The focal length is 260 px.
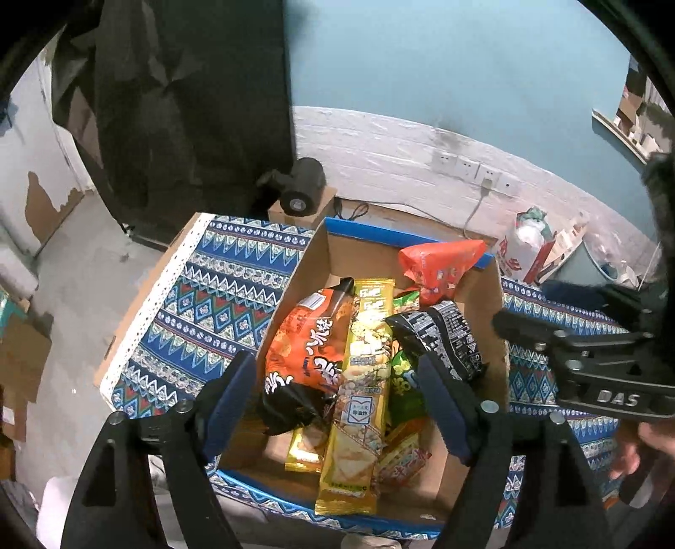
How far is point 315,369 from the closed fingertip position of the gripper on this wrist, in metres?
0.121

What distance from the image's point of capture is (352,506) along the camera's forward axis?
0.429 feet

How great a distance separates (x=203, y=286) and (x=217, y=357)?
125 millimetres

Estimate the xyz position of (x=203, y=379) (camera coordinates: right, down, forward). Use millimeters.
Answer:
(-178, 128, 301)

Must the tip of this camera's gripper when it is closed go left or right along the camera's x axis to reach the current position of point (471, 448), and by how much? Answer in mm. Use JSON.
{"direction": "right", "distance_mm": 43}

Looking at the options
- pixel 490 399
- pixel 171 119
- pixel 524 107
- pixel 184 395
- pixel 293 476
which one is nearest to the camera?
pixel 490 399

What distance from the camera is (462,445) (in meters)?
0.066

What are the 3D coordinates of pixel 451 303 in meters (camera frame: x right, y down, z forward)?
(0.114, 0.018, 0.238)

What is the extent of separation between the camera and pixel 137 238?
92.4 cm

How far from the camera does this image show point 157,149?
0.404 m

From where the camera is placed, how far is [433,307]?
23.0cm

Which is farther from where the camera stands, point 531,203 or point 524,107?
point 531,203

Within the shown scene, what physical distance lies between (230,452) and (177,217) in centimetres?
62.0

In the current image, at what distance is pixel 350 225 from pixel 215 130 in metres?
0.432

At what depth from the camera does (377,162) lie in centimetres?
84.8

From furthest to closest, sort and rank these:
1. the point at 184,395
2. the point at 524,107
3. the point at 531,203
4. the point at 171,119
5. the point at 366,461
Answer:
the point at 531,203
the point at 524,107
the point at 171,119
the point at 184,395
the point at 366,461

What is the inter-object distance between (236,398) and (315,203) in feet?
2.675

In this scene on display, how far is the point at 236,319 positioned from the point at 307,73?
0.779m

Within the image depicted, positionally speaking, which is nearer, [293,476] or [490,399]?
[490,399]

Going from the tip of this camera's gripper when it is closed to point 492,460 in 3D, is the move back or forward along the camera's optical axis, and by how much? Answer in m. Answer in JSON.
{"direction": "back", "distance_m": 0.080}

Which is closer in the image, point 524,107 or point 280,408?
point 280,408

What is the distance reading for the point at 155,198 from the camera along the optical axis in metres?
0.526

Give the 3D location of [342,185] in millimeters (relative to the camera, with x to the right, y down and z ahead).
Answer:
(28, -392, 971)

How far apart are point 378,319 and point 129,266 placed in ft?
3.778

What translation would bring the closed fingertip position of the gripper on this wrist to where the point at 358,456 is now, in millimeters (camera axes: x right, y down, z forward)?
(16, 84, 21)

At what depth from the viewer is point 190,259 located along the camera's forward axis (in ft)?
1.336

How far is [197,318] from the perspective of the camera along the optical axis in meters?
0.353
